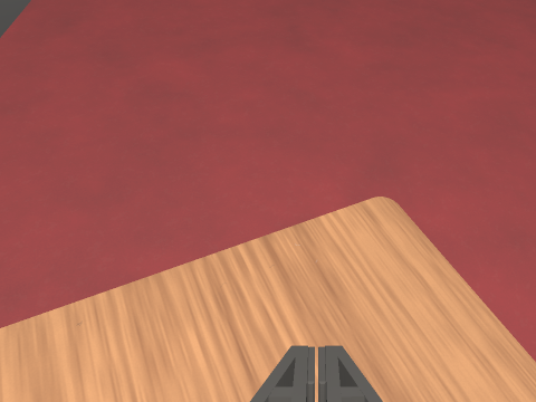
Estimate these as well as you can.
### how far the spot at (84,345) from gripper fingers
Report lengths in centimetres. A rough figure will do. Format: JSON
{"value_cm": 11}

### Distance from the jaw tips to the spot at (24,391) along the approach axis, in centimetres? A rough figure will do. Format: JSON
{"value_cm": 4}

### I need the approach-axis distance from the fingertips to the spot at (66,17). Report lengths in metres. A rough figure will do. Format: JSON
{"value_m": 0.31}

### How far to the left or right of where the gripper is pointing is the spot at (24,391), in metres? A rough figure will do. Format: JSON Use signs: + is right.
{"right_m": -0.11}

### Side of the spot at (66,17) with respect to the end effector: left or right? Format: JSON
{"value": "left"}

